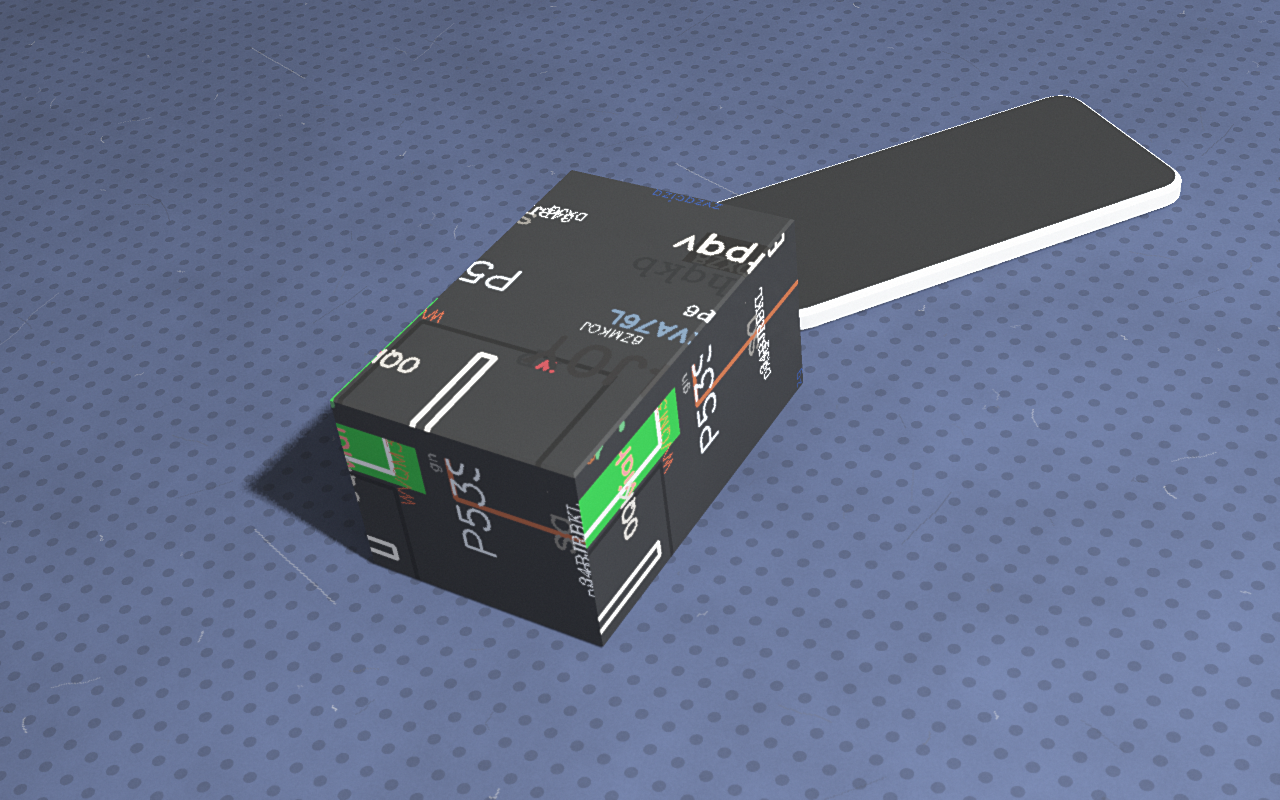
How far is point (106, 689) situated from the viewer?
45.7 cm

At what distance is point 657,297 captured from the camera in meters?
0.465

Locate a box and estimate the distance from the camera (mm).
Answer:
(576,400), 434 mm

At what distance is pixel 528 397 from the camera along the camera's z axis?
43.7cm

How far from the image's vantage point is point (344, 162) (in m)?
0.660

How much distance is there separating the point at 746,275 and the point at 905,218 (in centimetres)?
12.5

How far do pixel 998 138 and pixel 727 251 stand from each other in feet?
0.572

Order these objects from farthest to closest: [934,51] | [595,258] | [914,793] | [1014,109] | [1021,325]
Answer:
[934,51]
[1014,109]
[1021,325]
[595,258]
[914,793]

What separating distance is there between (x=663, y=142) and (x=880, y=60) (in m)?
0.099

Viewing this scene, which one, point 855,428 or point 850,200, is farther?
point 850,200

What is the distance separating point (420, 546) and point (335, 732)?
0.184 ft

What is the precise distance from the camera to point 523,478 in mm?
423

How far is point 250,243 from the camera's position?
622 mm

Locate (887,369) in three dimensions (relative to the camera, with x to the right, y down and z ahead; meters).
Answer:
(0.076, -0.009, 0.528)

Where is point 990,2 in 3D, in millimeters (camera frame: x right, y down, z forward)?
(144, -164, 707)

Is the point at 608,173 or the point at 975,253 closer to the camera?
the point at 975,253

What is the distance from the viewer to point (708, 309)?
0.459 meters

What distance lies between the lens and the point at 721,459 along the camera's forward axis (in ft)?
1.595
